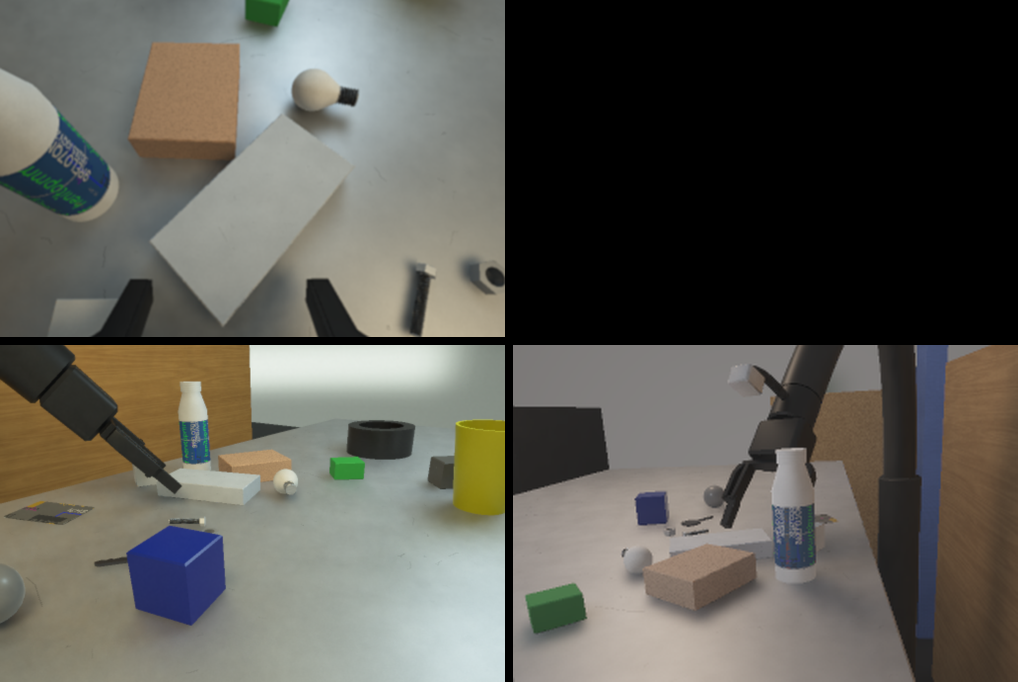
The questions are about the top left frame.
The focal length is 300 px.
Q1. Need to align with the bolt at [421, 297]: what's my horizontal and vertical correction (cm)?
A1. 10.7 right; 1.2 down

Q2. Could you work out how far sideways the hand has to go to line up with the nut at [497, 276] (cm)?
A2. 15.5 right

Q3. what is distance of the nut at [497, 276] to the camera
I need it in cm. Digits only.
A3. 17.2

